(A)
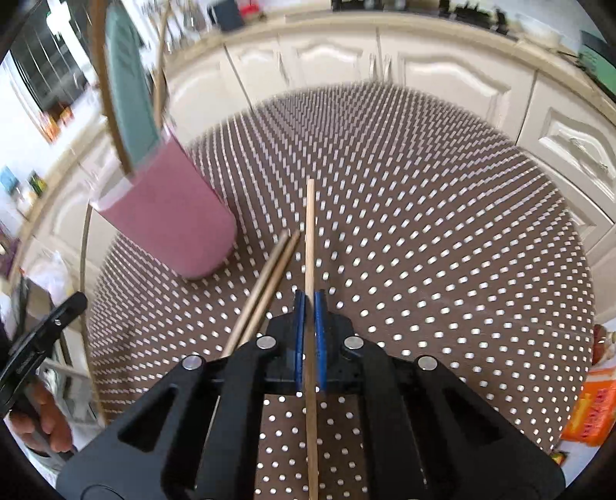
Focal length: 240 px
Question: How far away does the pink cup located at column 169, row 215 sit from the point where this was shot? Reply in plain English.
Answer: Close to 0.139 m.

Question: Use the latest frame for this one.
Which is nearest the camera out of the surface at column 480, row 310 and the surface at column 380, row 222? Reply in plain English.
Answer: Pretty sure it's the surface at column 480, row 310.

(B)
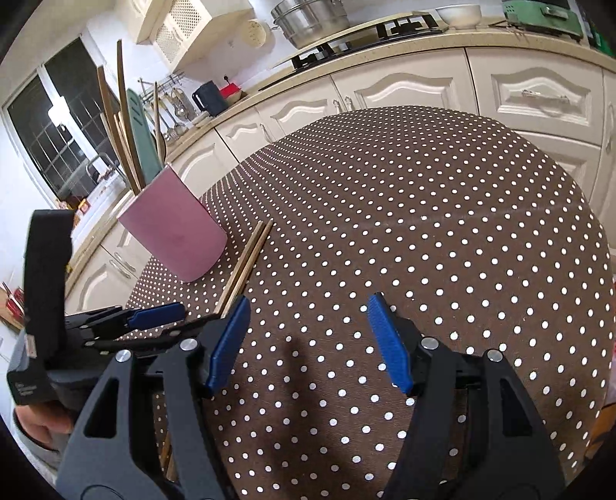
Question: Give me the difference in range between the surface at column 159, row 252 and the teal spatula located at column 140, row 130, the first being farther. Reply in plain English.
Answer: Around 0.050 m deeper.

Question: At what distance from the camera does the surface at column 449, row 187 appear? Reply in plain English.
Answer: I'd say 0.160 m.

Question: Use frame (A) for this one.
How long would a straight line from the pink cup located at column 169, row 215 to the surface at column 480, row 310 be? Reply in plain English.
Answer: About 0.221 m, straight-line.

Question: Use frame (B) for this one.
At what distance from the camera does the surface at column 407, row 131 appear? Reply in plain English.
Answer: The depth is 0.244 m.

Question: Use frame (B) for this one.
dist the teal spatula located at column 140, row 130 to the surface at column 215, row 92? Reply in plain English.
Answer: It comes to 1.407 m.

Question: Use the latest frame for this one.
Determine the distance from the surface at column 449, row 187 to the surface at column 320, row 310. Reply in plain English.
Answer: Just about 0.134 m.

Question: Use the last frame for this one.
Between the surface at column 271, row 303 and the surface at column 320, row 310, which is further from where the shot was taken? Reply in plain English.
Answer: Looks like the surface at column 271, row 303.

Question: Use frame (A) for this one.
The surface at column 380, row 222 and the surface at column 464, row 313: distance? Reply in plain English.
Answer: About 0.095 m apart.

